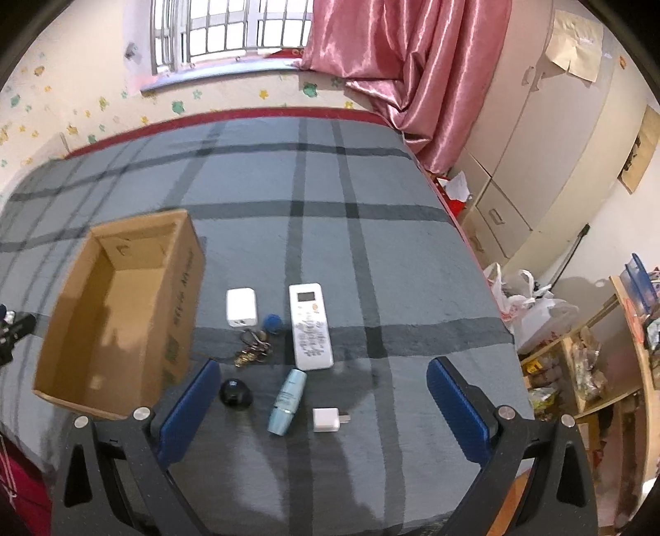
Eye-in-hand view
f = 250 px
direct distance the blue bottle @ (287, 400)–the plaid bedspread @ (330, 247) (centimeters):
28
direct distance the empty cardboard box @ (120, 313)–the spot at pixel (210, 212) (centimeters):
28
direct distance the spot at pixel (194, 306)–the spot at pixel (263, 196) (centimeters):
30
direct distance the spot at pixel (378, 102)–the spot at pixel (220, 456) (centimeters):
140
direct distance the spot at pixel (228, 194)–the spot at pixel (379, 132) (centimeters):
60
